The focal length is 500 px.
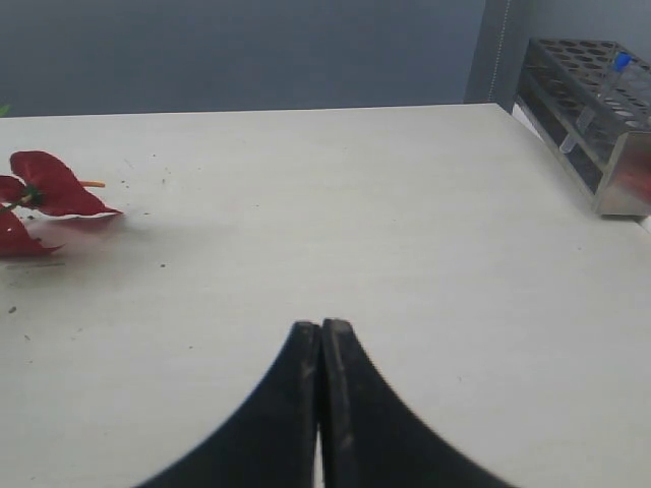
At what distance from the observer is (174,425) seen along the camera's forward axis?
0.971 feet

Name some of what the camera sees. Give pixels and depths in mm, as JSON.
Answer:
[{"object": "metal rack", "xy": [594, 103], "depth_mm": 533}]

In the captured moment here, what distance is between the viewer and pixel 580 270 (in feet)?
1.429

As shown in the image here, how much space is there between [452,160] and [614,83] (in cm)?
19.8

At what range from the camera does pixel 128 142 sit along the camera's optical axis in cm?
58.0

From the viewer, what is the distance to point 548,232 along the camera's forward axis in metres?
0.479

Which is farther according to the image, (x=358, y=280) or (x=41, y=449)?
(x=358, y=280)

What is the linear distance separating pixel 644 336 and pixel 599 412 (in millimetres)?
93

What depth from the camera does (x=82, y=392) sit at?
1.013 feet

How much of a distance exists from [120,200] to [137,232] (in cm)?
5.8

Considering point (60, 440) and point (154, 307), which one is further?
point (154, 307)

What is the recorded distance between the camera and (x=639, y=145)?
0.469 metres

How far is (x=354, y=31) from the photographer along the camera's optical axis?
0.952m

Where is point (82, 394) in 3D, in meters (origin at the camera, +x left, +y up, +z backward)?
(0.146, -0.104, -0.307)

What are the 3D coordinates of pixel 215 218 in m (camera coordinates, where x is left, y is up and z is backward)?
(0.101, 0.005, -0.465)

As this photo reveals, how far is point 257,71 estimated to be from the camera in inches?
37.75

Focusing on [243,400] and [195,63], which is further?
[195,63]

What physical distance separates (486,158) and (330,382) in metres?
0.552
